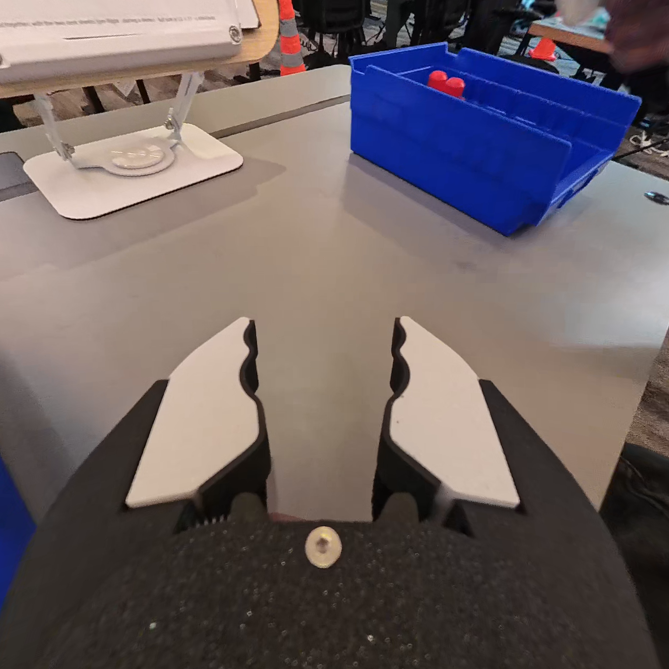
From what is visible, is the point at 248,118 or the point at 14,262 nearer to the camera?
the point at 14,262

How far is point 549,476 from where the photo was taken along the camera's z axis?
0.06m

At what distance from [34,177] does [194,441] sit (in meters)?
0.47

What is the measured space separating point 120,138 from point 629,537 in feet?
2.34

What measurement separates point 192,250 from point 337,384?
205 millimetres

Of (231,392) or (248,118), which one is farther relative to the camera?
(248,118)

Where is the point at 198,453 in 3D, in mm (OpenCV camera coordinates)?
(-31, 27, 67)

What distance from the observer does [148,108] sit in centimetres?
48.9

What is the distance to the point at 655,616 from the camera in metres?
0.21

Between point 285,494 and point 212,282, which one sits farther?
point 212,282

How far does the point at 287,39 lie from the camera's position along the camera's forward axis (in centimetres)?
151.2

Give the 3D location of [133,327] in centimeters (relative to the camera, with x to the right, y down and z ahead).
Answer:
(-16.4, -0.5, 23.8)

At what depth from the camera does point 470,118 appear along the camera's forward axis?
1.012ft

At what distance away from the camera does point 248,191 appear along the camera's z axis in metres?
0.37

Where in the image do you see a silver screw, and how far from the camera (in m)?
(323,547), 0.051 m

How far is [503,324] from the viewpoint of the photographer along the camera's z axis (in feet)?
0.90

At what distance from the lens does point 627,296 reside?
1.015ft

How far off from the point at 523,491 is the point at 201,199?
15.71 inches
